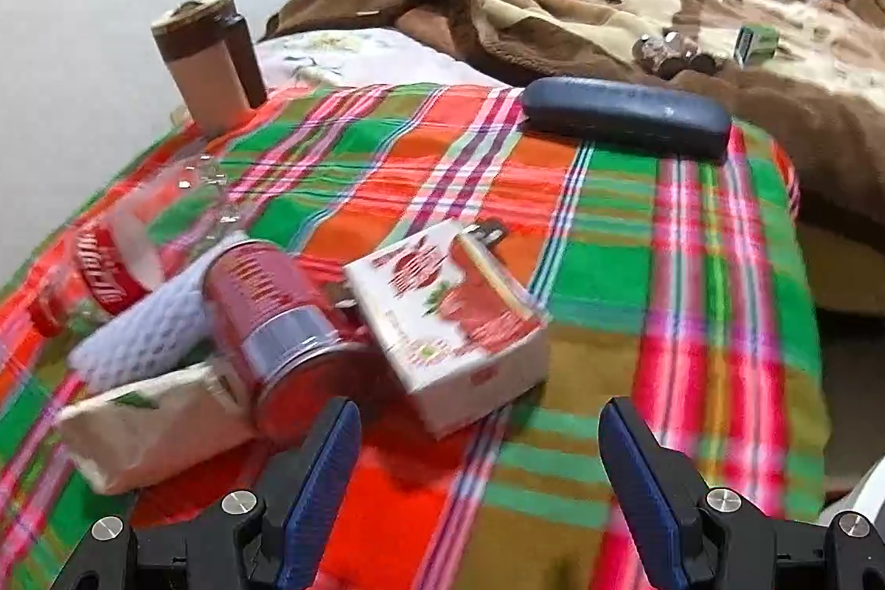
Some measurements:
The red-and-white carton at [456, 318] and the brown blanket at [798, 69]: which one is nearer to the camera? red-and-white carton
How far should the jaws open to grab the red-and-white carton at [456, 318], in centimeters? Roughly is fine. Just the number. 5
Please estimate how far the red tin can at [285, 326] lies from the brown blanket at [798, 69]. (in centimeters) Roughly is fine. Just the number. 80
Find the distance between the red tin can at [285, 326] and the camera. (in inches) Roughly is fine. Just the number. 6
